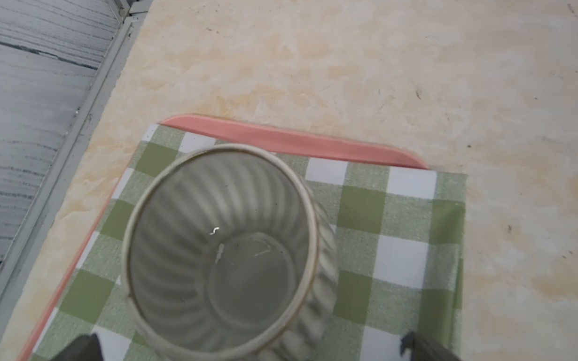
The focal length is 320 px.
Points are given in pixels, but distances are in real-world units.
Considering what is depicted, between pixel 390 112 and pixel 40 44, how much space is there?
354mm

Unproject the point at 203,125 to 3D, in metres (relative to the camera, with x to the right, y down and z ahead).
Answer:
(-0.069, -0.041, 0.245)

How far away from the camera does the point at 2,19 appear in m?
0.26

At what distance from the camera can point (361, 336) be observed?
0.17 metres

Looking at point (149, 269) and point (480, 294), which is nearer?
point (149, 269)

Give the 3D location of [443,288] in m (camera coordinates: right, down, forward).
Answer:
(0.076, 0.050, 0.177)

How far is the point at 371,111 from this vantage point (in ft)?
0.82

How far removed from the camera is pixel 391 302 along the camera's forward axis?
179mm

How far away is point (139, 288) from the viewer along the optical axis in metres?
0.14

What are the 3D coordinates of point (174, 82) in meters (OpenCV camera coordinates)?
(-0.111, -0.088, 0.286)

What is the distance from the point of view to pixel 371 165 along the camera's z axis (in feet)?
0.69

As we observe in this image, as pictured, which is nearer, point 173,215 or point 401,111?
point 173,215

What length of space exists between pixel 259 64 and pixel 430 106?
14.4 centimetres

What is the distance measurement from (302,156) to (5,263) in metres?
0.29

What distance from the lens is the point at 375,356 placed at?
0.17m

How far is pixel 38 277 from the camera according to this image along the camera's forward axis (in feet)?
0.69

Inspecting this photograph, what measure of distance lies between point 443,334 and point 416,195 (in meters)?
0.07

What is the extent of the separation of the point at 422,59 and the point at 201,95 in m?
0.19

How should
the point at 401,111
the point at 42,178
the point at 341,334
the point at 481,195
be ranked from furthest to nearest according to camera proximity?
1. the point at 42,178
2. the point at 401,111
3. the point at 481,195
4. the point at 341,334

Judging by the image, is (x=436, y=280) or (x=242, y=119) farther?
(x=242, y=119)

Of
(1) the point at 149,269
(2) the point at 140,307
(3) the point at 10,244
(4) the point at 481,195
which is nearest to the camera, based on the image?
(2) the point at 140,307

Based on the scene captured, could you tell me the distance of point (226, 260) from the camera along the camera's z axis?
197mm

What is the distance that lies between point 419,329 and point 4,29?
402mm
